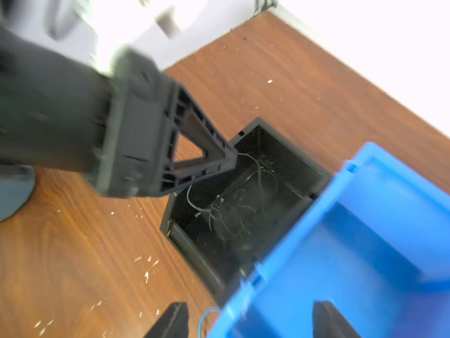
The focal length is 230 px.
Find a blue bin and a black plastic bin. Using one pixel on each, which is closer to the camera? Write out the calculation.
Blue bin: pixel (422, 274), depth ≈ 27.4 cm
Black plastic bin: pixel (226, 228), depth ≈ 32.8 cm
Comparison: 27.4 < 32.8
Closer: blue bin
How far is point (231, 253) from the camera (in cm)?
31.2
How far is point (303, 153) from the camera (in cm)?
28.0
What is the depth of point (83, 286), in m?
0.301
